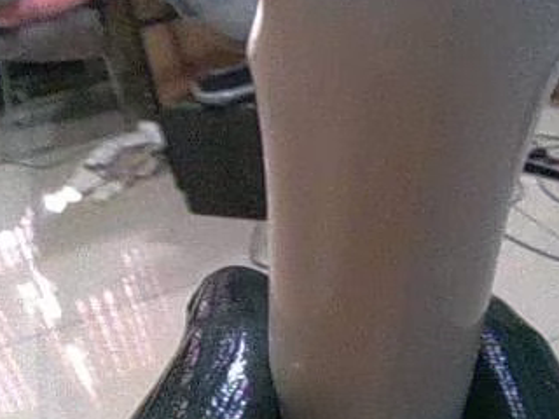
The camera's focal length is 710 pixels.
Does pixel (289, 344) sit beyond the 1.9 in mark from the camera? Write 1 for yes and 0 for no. 1
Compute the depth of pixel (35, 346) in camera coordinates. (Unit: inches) 54.0 in.
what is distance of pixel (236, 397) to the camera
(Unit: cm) Looks like 6.3 cm.
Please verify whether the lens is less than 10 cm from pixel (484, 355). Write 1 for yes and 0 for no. 1
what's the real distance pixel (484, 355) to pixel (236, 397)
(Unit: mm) My estimate is 26 mm.
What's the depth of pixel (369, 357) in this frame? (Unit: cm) Somewhere near 6.0 cm.
